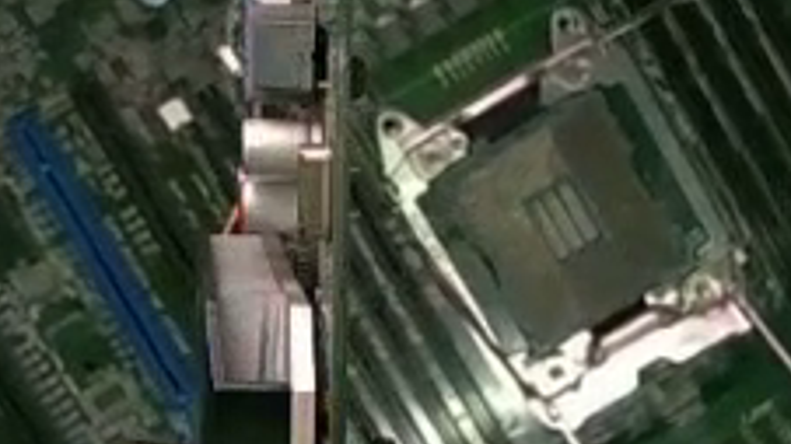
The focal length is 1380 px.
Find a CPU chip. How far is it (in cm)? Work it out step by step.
Position in the image: (544, 215)
Edge pixels: (504, 137), (608, 319)
Size in the image = √((608 − 504)² + (319 − 137)²) = 210 px
Actual size ≈ 5.9 cm
Depth = focal length × actual size ÷ size in the image = 1380 × 5.9 ÷ 210 = 38.8 cm
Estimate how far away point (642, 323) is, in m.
0.379
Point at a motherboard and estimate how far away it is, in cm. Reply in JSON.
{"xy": [677, 354], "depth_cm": 37.4}
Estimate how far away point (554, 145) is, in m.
0.380
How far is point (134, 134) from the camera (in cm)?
38.2
